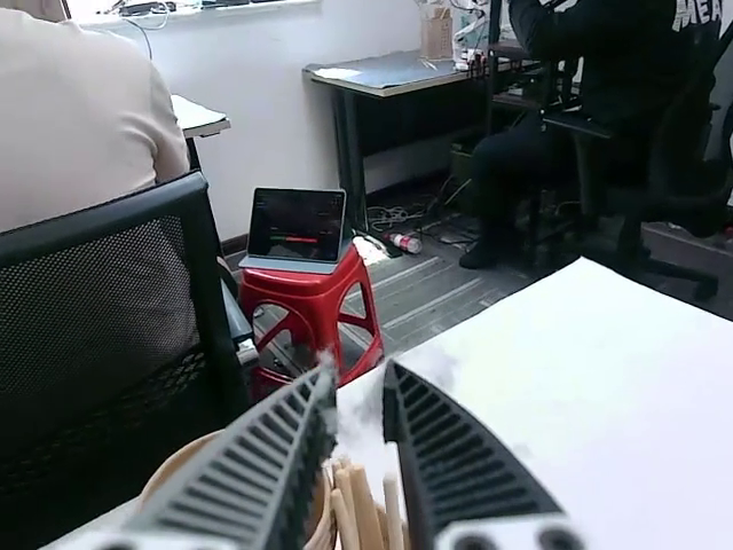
What is the Euclidean distance between the spot at [696, 78] and the red stool at [307, 300] (centimetres)?

The segment joining the spot at [696, 78] and the red stool at [307, 300] has a length of 111.7 centimetres.

The spot at [483, 516] is how far from the spot at [692, 519] (centimetres)?

The spot at [483, 516] lies at a distance from the spot at [692, 519] of about 38.4 centimetres.

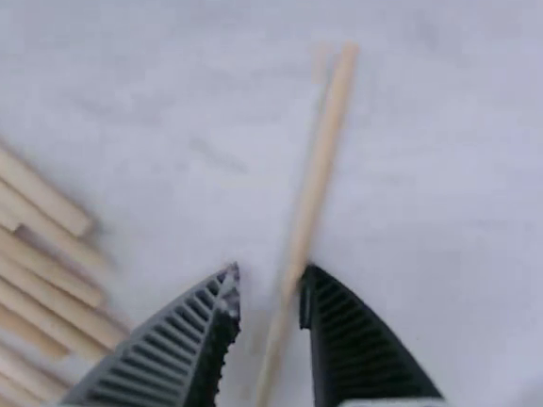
What is the Euclidean distance between the spot at [21, 241] and the single chopstick at [316, 182] (centimetres)?

The segment joining the spot at [21, 241] and the single chopstick at [316, 182] has a length of 9.3 centimetres.

The spot at [308, 44] is how far from the spot at [459, 114] (centimetres)?

The spot at [308, 44] lies at a distance from the spot at [459, 114] of about 4.6 centimetres.

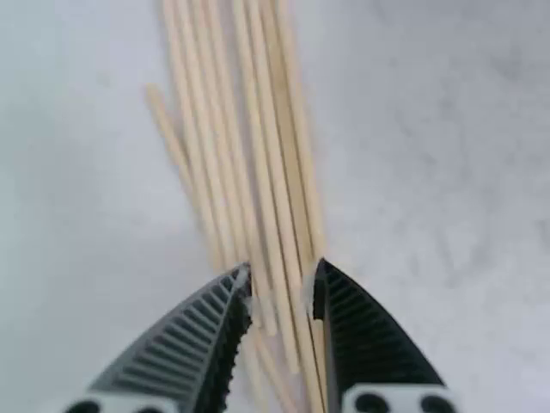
What is the Euclidean distance between the spot at [400, 192] and the loose chopsticks at [261, 155] (centimetres)?

The segment joining the spot at [400, 192] and the loose chopsticks at [261, 155] has a length of 6.1 centimetres.

The spot at [397, 154] is how far from the spot at [69, 262] (centimetres)?

The spot at [397, 154] lies at a distance from the spot at [69, 262] of about 16.7 centimetres.

